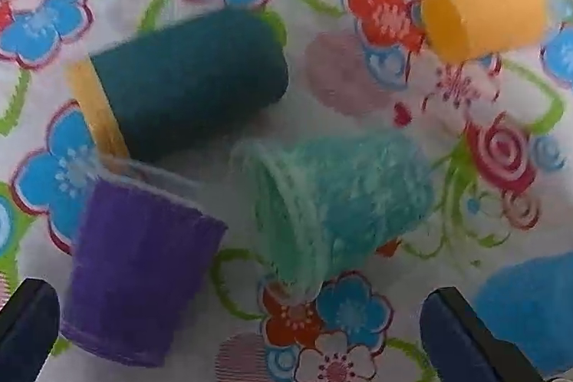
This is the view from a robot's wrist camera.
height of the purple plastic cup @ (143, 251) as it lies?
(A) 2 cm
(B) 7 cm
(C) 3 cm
(B) 7 cm
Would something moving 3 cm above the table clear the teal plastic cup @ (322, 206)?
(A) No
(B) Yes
(A) No
